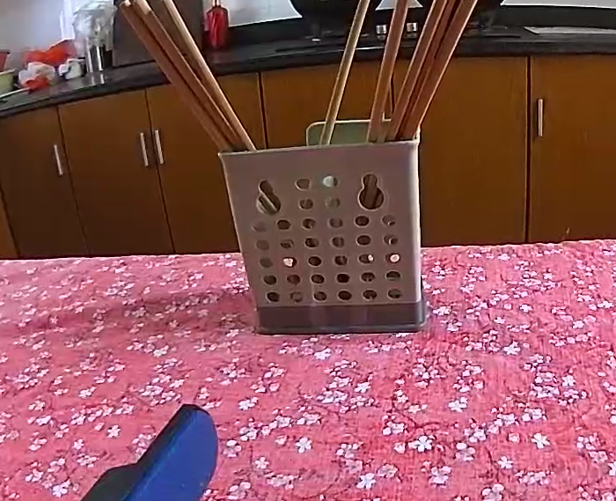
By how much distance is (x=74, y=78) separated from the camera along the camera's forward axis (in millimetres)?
2077

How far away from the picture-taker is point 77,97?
1652 millimetres

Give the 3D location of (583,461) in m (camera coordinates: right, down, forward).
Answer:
(0.139, 0.113, 0.243)

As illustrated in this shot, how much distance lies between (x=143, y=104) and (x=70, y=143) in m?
0.34

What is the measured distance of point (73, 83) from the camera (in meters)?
1.90

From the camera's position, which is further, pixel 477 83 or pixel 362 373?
pixel 477 83

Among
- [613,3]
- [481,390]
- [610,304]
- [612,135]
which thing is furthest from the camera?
[613,3]

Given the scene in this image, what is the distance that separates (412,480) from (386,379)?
0.09 metres

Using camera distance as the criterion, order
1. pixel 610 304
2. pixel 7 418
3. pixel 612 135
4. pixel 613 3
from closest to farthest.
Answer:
1. pixel 7 418
2. pixel 610 304
3. pixel 612 135
4. pixel 613 3

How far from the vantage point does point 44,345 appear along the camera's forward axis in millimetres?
436

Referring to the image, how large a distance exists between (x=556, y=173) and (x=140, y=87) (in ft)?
4.20

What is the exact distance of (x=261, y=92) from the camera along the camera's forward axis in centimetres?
151.8

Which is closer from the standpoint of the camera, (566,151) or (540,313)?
(540,313)

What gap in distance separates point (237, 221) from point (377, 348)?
13.1 cm

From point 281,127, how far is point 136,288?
110.9 centimetres

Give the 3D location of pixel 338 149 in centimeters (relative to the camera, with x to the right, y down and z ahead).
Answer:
(1.8, -6.3, 33.9)

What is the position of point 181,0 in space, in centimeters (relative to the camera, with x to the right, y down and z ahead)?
(-54.4, -96.5, 196.1)

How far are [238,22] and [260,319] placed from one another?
185.8 cm

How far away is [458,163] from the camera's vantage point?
1.48 m

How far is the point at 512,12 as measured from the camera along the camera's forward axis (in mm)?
1754

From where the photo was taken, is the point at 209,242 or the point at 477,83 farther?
the point at 209,242

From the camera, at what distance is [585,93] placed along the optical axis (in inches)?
51.65

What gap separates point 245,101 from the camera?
60.57 inches
